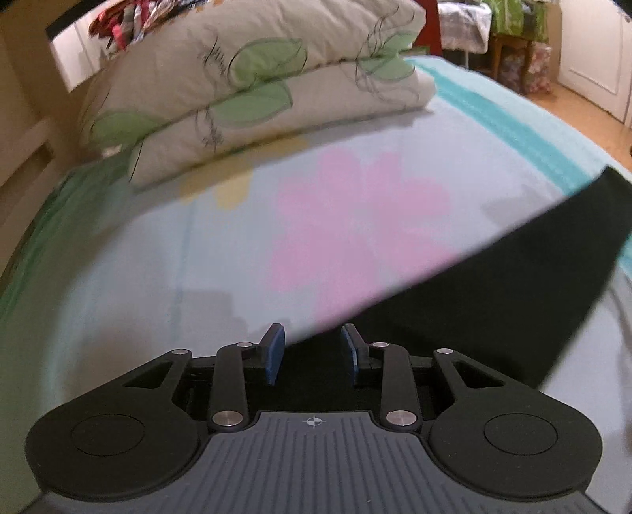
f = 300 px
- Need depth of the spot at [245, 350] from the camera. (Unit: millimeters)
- About 96 mm.
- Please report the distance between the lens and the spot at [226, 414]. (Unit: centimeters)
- About 6.1 cm.
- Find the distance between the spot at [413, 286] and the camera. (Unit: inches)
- About 10.2 in.
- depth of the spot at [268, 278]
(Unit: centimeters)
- About 31.2 cm.
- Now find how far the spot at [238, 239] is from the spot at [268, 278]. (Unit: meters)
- About 0.083 m.
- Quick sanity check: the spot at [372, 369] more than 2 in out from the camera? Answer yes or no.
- Yes.
